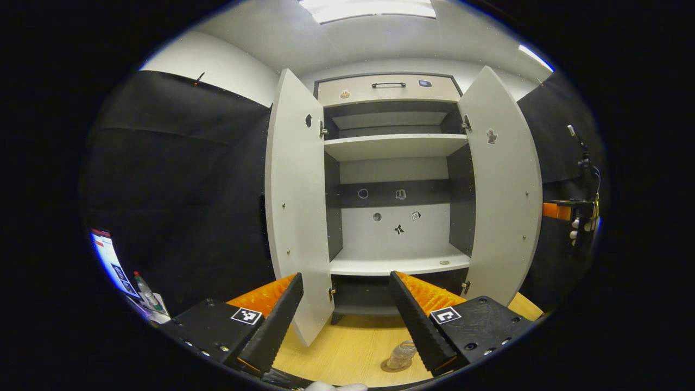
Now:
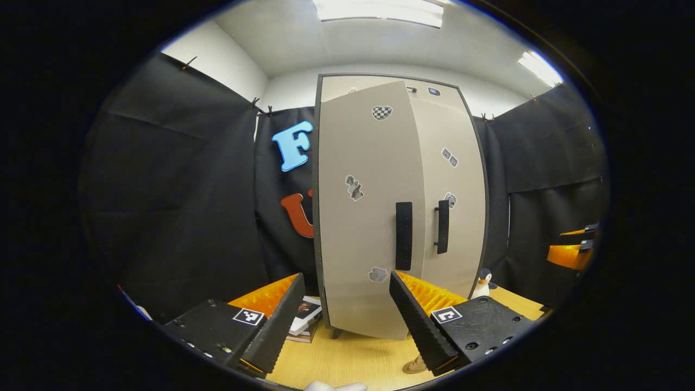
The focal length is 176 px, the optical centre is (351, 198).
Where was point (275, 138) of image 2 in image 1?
hidden
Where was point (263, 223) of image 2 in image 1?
hidden
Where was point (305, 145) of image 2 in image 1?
hidden
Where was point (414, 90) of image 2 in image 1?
[402, 85]
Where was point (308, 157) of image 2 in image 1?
hidden
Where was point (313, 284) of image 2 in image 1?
hidden
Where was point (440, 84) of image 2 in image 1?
[432, 75]
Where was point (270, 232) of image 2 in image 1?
hidden
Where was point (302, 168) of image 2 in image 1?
hidden
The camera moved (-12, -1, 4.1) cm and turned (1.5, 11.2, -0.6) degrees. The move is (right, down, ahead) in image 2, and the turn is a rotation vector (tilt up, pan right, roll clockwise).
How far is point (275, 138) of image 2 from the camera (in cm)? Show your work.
Same point in image 1: hidden, so can't triangulate
Depth ≈ 102.3 cm
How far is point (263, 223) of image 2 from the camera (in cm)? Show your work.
Same point in image 1: hidden, so can't triangulate
Depth ≈ 102.7 cm
